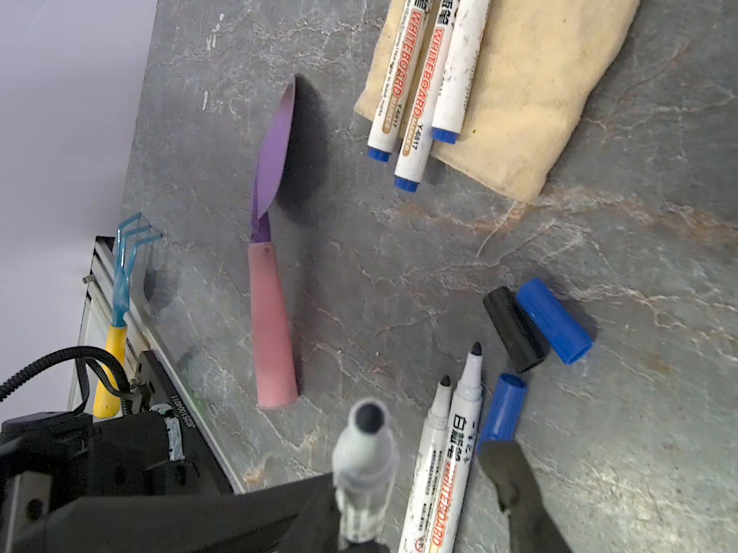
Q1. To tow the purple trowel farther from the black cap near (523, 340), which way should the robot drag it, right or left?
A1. left

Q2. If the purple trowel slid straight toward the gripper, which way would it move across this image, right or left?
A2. right

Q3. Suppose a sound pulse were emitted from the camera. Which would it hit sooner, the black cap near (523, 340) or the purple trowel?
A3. the black cap

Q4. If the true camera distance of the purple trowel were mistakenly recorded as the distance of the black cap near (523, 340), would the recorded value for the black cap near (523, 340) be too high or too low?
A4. too high

